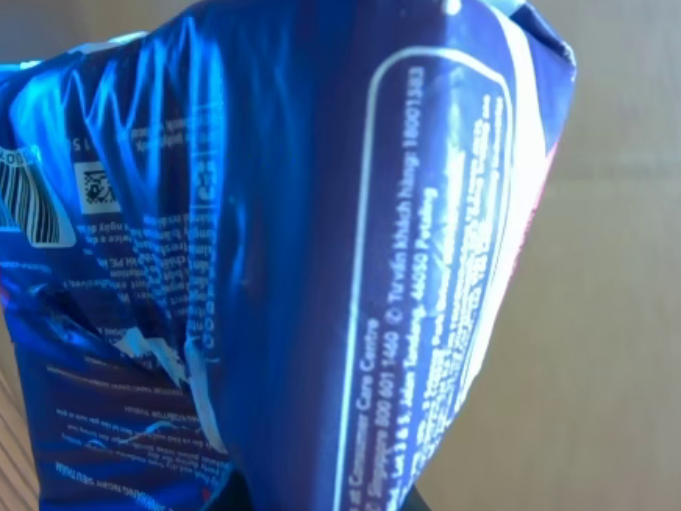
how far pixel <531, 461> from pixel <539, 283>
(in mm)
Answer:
It comes to 131 mm.
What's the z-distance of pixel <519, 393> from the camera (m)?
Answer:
It's about 0.291 m away.
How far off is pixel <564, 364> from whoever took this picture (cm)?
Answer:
The depth is 28.0 cm.
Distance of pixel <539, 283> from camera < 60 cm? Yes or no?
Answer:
Yes.
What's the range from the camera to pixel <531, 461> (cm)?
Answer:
That's 31.8 cm.
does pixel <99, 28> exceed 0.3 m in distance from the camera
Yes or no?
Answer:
No.
